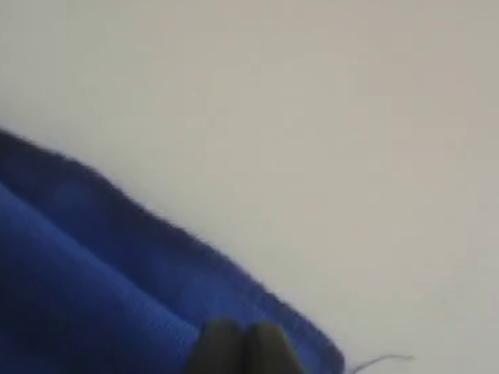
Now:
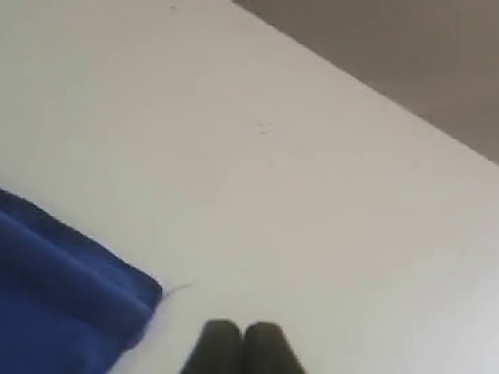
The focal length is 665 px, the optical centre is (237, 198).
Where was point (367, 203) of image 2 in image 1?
out of view
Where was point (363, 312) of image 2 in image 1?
out of view
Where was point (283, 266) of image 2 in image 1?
out of view
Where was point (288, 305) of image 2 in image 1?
out of view
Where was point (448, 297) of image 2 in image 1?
out of view
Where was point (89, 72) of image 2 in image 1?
out of view
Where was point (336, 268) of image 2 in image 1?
out of view
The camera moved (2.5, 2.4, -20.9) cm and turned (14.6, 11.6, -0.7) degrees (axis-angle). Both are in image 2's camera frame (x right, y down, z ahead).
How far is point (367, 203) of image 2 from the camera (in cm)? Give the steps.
Match in image 1: out of view, so can't triangulate
Estimated depth ≈ 46.5 cm
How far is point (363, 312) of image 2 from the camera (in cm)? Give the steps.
Match in image 1: out of view, so can't triangulate
Estimated depth ≈ 42.6 cm
